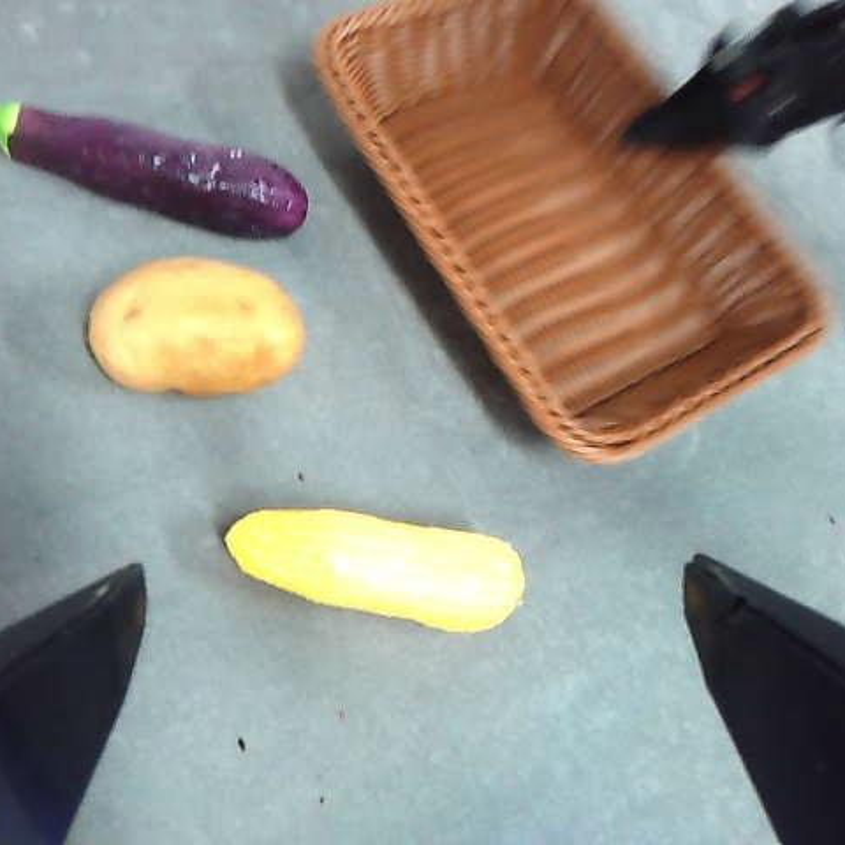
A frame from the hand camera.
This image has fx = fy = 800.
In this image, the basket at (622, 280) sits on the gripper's right.
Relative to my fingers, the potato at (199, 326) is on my left.
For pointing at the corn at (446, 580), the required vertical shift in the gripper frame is down.
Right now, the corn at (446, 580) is 215 mm from the gripper tips.
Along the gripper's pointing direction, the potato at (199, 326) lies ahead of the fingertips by 224 mm.
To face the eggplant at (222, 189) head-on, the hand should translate 100 mm left and 41 mm up.
